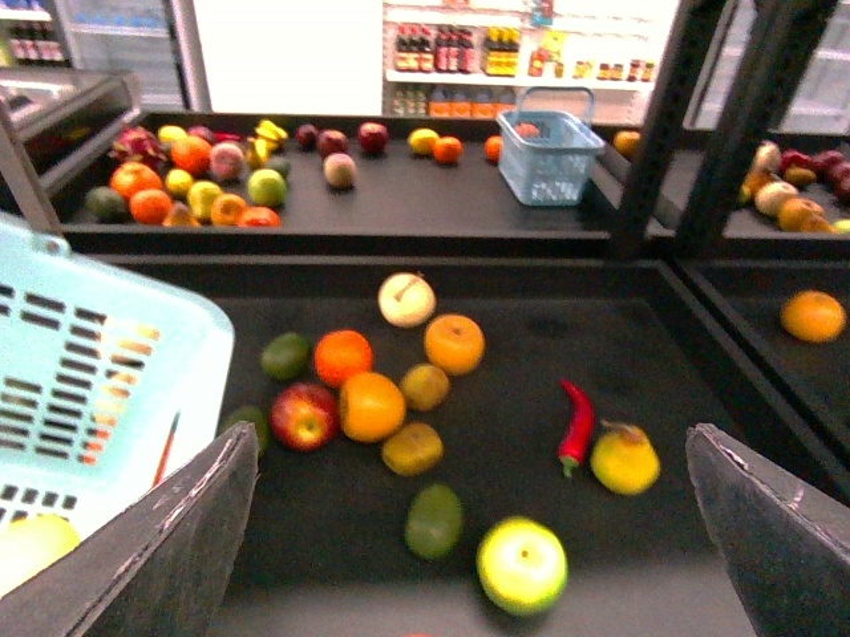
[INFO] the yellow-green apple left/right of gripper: right
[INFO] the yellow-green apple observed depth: 19.2 in
